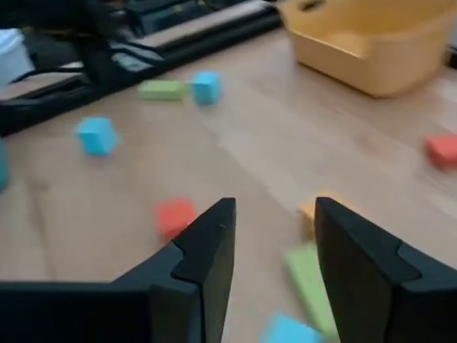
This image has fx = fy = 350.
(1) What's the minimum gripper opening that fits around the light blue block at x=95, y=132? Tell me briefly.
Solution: 0.038 m wide.
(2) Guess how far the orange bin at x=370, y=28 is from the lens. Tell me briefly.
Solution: About 0.517 m from the camera.
